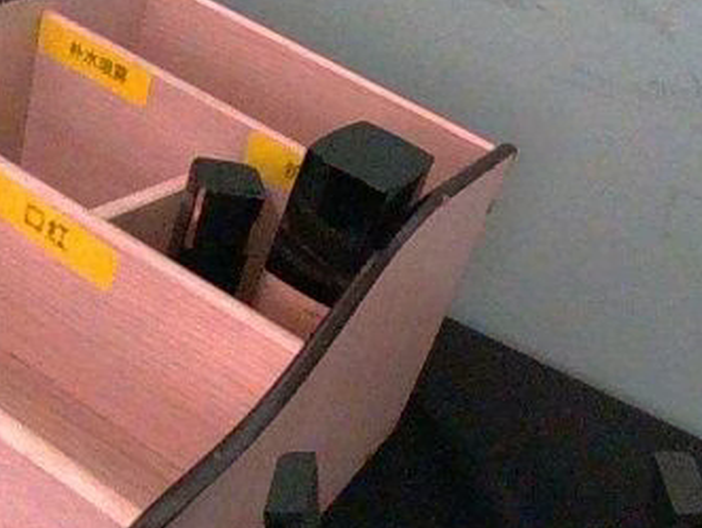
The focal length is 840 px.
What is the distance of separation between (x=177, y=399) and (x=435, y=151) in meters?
0.126

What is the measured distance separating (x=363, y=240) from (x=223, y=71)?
0.143 meters

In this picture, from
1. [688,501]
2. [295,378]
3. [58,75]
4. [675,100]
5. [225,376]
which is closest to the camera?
[688,501]

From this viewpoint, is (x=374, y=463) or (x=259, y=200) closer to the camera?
(x=259, y=200)

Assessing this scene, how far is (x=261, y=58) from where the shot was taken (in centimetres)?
32.6

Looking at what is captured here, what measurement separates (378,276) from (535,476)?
0.602 feet

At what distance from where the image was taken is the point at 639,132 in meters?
0.378

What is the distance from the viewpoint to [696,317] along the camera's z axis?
0.405 m

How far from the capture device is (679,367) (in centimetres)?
42.0

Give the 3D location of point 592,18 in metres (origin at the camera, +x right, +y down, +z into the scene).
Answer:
(0.110, -0.112, 0.365)

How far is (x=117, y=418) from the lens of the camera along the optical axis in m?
0.259

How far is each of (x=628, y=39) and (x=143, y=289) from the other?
0.809 feet

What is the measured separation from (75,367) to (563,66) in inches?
9.78

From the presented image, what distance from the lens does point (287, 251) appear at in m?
0.235

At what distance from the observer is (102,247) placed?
238 millimetres

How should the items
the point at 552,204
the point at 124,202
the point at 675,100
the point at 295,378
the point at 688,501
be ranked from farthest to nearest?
the point at 552,204 → the point at 675,100 → the point at 124,202 → the point at 295,378 → the point at 688,501

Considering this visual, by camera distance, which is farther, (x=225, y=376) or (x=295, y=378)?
(x=225, y=376)

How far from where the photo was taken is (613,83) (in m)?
0.373

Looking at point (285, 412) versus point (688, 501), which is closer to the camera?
point (688, 501)

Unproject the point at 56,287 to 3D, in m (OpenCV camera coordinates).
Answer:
(-0.084, 0.006, 0.253)

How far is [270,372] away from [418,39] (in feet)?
0.758

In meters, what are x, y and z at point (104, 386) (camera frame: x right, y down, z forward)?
(-0.071, 0.036, 0.257)

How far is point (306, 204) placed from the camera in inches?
8.92
